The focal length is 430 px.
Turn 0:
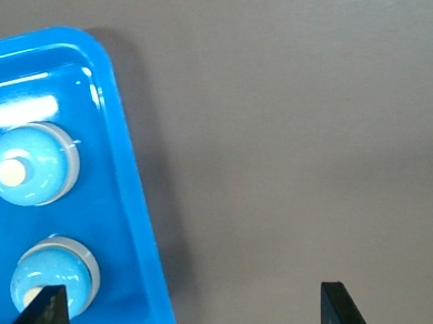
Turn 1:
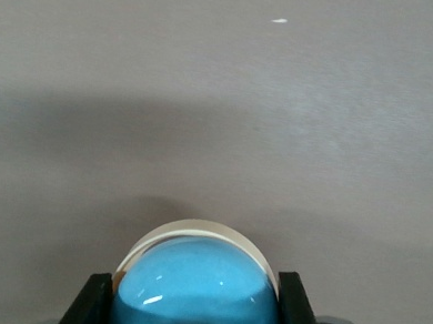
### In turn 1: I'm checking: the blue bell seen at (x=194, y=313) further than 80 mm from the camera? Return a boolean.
True

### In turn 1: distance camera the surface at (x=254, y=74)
215 mm.

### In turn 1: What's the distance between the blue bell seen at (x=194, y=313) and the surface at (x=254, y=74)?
125 mm.

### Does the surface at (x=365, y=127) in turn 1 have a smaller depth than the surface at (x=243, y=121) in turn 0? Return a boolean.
True

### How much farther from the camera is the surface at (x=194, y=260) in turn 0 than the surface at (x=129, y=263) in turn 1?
195 mm.

